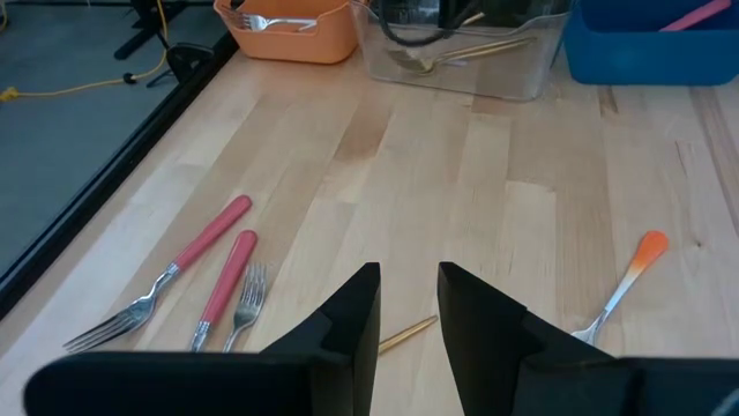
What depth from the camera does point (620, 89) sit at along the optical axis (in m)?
0.43

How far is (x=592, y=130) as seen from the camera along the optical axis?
40.2 centimetres

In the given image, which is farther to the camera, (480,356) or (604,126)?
(604,126)

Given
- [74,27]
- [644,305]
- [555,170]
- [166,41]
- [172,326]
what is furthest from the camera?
[74,27]

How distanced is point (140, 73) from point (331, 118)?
244.3cm

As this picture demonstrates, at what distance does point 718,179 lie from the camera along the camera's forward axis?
34.5cm

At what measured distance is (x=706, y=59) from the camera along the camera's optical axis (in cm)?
39.6

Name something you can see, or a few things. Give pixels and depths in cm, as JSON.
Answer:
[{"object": "gold utensil", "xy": [403, 335], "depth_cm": 29.3}]

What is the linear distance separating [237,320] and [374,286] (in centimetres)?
26.6

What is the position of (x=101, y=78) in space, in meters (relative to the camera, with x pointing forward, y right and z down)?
(2.349, -1.726, -0.848)

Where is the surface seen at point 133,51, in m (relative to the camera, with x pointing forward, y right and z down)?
(2.514, -1.626, -1.088)

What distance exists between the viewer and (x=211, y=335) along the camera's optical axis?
312 millimetres

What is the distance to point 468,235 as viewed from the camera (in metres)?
0.34

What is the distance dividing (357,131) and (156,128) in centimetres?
26.2

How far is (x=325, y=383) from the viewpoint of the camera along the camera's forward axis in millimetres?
39

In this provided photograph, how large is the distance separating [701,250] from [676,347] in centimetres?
9.5

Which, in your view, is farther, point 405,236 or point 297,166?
point 297,166

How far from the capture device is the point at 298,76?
1.739 ft
